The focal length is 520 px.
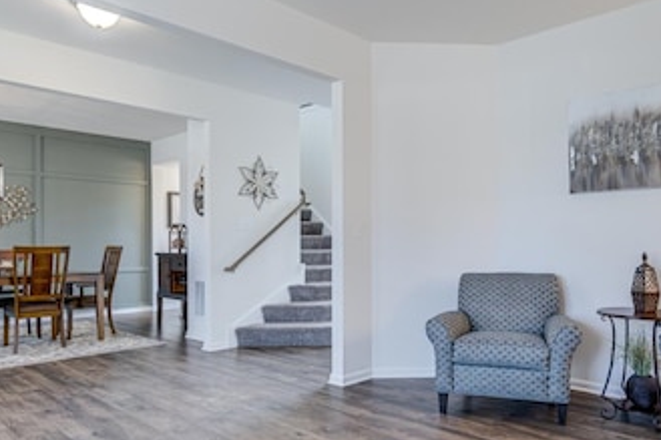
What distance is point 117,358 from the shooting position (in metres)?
5.06

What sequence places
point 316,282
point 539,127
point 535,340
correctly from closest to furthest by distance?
point 535,340 < point 539,127 < point 316,282

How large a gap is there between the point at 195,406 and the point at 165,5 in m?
2.45

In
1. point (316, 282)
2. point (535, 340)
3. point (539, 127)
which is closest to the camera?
point (535, 340)

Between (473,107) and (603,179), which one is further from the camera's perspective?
(473,107)

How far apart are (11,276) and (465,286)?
4827 mm

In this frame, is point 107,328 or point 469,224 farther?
point 107,328

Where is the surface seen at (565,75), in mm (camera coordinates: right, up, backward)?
(1739, 1047, -3789)

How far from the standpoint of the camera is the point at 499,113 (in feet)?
13.6

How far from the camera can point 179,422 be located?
10.4ft

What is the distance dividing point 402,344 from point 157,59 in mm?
3330

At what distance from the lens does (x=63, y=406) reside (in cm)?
355

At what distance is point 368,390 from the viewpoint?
3.74 meters

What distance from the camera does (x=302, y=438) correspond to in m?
2.81

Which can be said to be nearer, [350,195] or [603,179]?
[603,179]

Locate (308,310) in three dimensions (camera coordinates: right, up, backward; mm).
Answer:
(-216, -1028, -5820)

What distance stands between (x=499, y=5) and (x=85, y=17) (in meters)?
2.76

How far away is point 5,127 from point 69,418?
5.48 metres

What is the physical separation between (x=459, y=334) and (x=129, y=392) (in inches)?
94.1

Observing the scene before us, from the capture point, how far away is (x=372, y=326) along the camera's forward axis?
4175mm

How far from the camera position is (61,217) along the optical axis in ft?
25.9

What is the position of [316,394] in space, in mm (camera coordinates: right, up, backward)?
(-83, -1254, -3666)

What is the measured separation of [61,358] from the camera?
5045 mm
